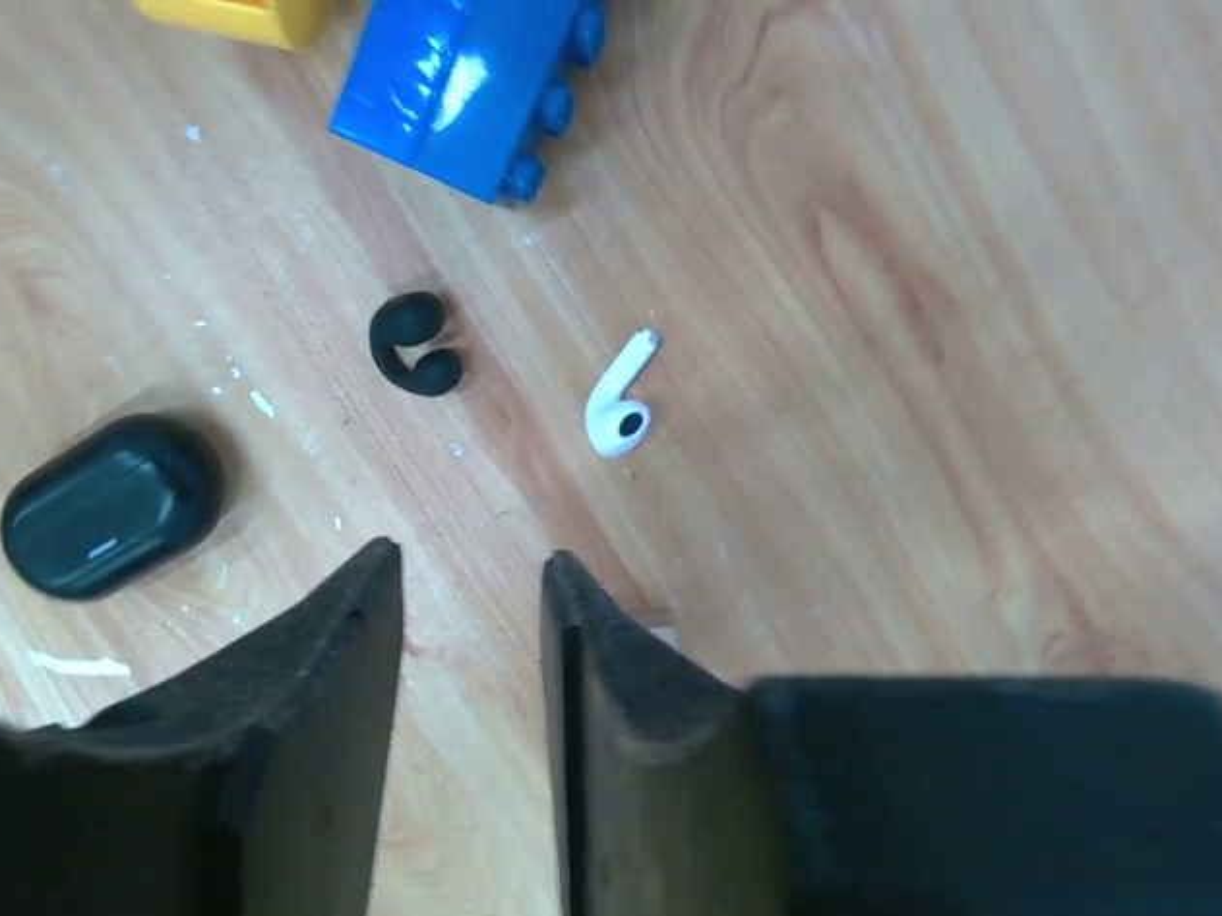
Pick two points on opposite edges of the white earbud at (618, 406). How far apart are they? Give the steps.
Physical span ≈ 2.9 cm
Endpoints: (612, 456), (626, 344)
Apparent span = √((626 − 612)² + (456 − 344)²) = 113 px
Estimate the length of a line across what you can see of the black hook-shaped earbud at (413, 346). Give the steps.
Physical span ≈ 2.6 cm
Endpoints: (396, 296), (430, 395)
Apparent span = √((430 − 396)² + (395 − 296)²) = 105 px
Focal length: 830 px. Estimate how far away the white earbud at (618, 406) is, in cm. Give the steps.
Distance from the camera = focal length × physical span ÷ apparent span = 830 × 2.9 ÷ 113 = 21.3 cm
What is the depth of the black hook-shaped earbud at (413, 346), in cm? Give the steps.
Distance from the camera = focal length × physical span ÷ apparent span = 830 × 2.6 ÷ 105 = 20.6 cm
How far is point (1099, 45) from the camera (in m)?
0.178
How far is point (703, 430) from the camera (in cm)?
21.1
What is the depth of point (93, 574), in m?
0.220
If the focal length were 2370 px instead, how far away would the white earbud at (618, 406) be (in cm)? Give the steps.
Distance from the camera = focal length × physical span ÷ apparent span = 2370 × 2.9 ÷ 113 = 60.8 cm
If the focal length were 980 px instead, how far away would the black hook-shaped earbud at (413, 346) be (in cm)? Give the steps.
Distance from the camera = focal length × physical span ÷ apparent span = 980 × 2.6 ÷ 105 = 24.3 cm
